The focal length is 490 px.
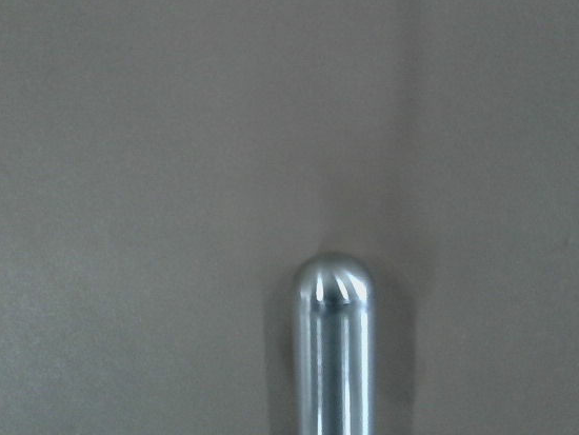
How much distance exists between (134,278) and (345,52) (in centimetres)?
9.6

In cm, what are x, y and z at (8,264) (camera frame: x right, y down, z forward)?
(-9.2, 1.5, 16.2)

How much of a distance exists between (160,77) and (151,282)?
0.07m

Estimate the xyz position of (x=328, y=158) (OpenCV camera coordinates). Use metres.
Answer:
(0.011, -0.017, 0.142)

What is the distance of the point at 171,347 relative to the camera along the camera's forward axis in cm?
16.7

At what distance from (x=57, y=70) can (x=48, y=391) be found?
4.43 inches

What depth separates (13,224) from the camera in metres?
0.16

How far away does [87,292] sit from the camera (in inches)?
6.40

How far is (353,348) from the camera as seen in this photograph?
151mm

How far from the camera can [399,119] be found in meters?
0.14

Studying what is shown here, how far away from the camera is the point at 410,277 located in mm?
152

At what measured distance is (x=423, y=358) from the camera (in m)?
0.16

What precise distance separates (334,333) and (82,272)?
8.3 centimetres

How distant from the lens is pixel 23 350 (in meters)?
0.17

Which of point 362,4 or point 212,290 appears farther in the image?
point 212,290

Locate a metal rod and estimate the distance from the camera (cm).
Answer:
(332, 362), 15.1 cm

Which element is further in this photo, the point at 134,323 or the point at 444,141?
the point at 134,323
